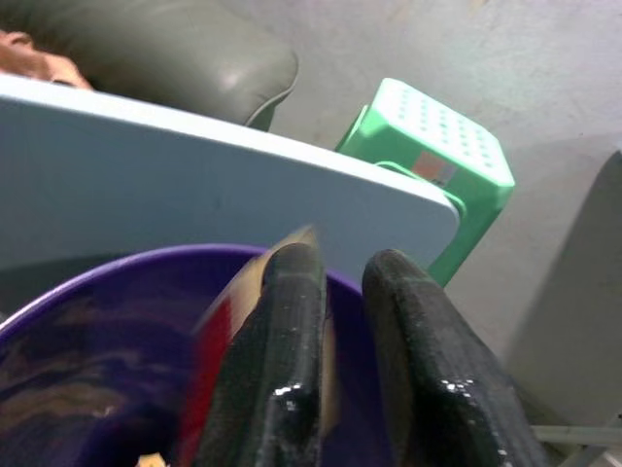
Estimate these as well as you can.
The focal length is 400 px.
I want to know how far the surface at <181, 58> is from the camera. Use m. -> 0.551 metres
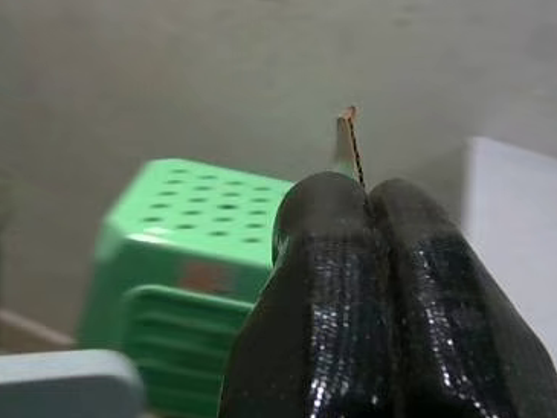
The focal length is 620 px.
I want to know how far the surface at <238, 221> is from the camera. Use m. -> 0.791 metres
